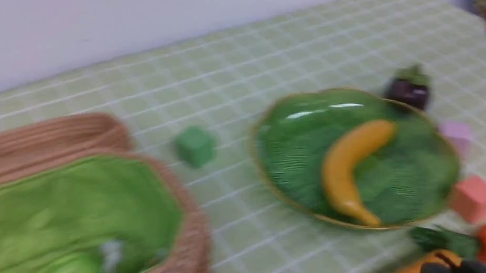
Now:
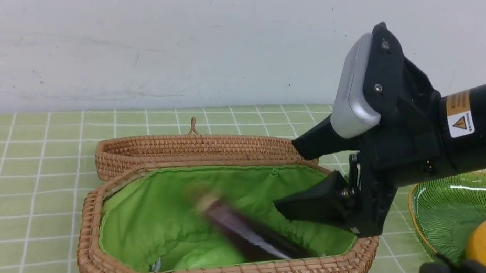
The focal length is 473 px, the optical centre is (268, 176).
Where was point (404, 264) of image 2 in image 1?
[264, 221]
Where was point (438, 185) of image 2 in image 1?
[280, 118]
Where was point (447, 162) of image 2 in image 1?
moved
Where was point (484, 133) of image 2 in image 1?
moved
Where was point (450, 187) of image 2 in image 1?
[294, 116]
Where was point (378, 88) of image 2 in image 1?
moved
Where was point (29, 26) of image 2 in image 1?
out of view
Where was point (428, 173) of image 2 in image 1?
moved
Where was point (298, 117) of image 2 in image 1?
[115, 77]
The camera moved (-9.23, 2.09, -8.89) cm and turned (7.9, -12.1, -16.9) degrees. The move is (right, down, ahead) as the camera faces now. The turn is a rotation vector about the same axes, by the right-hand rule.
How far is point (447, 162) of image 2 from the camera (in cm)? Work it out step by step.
Same point in image 1: it moved, so can't triangulate
Estimated depth ≈ 32.1 cm
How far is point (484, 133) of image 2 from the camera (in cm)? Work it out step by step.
Same point in image 1: it moved, so can't triangulate
Estimated depth ≈ 30.2 cm
